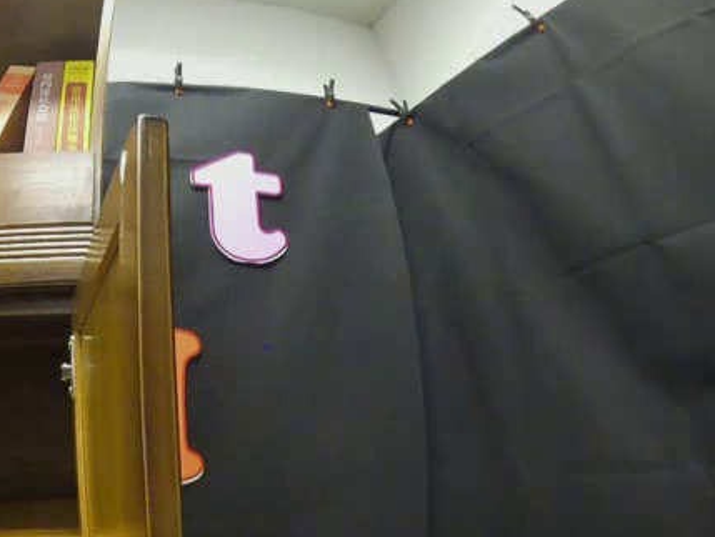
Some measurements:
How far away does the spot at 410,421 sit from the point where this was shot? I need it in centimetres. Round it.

105 centimetres

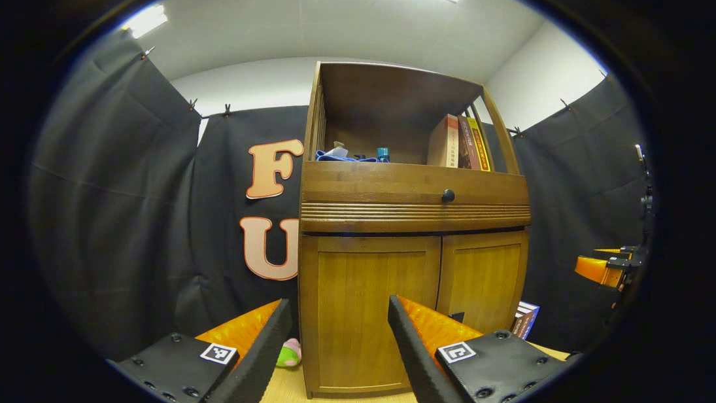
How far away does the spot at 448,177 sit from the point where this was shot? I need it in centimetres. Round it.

41 centimetres

